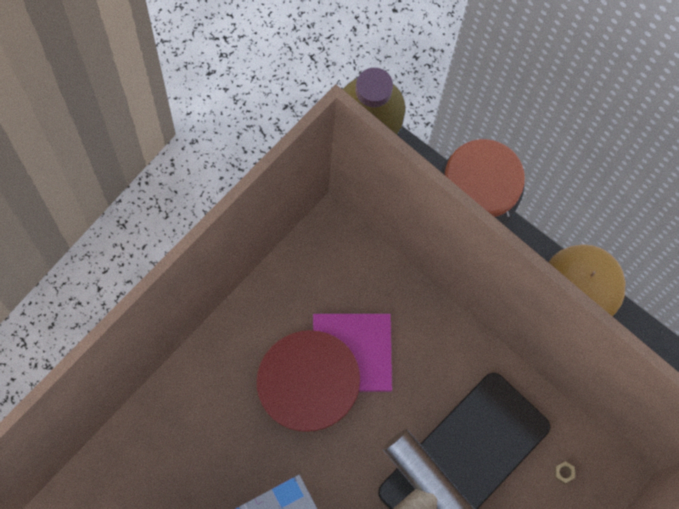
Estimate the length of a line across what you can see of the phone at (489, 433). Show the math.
Real size ~ 9.8 cm
Edges: (448, 477), (524, 397)
Size in the image = sqrt((524 - 448)**2 + (477 - 397)**2) = 110 px
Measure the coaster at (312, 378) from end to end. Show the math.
Real size ~ 9.0 cm
Edges: (261, 404), (354, 358)
Size in the image = sqrt((354 - 261)**2 + (404 - 358)**2) = 104 px
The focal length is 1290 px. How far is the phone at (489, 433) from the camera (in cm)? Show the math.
Distance from the camera = focal length * real size / size in the image = 1290 * 9.8 / 110 = 114.9 cm
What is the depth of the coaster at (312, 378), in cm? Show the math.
Distance from the camera = focal length * real size / size in the image = 1290 * 9.0 / 104 = 111.6 cm
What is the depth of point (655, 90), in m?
1.31
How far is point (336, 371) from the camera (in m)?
1.12
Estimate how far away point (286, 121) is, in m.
1.87
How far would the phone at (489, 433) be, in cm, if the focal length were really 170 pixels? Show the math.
Distance from the camera = focal length * real size / size in the image = 170 * 9.8 / 110 = 15.1 cm
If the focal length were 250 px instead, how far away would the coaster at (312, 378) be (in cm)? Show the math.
Distance from the camera = focal length * real size / size in the image = 250 * 9.0 / 104 = 21.6 cm
